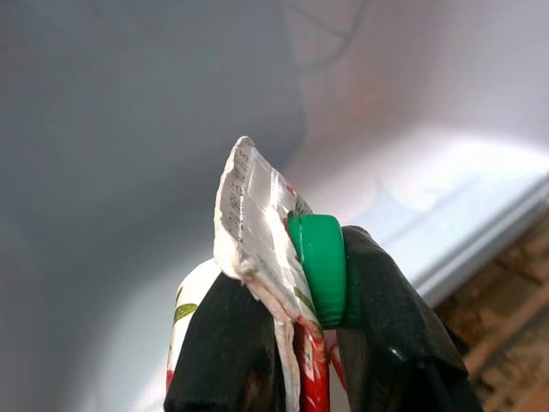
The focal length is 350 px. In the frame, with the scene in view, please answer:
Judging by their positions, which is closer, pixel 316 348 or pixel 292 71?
pixel 316 348

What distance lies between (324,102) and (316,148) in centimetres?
4.4

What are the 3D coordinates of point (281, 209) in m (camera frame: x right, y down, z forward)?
(0.001, 0.001, 0.087)

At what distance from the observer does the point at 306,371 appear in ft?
0.21

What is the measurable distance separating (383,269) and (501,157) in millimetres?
236

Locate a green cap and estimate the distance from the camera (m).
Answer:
(322, 271), 0.073 m

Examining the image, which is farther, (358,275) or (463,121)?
(463,121)

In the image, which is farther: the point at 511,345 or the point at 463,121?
the point at 463,121

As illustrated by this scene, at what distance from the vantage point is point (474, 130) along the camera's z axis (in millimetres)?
263

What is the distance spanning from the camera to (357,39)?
0.31m

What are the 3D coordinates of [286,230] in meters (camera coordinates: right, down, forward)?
(0.002, 0.006, 0.082)

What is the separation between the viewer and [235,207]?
7.6cm

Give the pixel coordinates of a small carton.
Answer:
(258, 222)

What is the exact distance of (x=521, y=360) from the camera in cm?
19.1

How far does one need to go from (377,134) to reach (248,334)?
301 millimetres

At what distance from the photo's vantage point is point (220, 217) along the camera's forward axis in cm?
6.9

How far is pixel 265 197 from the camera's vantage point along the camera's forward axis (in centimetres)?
8.8

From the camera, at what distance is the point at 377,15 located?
0.28 metres

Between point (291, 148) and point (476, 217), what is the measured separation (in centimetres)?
17.0
